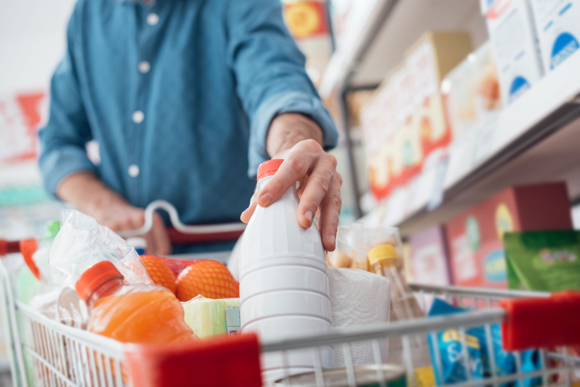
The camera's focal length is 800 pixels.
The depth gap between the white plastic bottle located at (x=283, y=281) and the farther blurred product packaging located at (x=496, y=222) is 1.9 ft.
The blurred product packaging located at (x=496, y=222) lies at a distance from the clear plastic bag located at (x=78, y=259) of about 2.5 ft.
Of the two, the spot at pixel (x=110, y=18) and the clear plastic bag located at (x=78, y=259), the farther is the spot at pixel (x=110, y=18).
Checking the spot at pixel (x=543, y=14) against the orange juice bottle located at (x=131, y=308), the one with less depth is the orange juice bottle located at (x=131, y=308).
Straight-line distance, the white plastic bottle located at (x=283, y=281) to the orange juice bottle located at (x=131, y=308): 0.5 ft.
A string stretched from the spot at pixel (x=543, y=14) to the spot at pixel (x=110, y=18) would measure 2.7 ft.
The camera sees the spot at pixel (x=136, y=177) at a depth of 4.8 ft.
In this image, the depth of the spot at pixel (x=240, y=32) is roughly 4.6 ft.
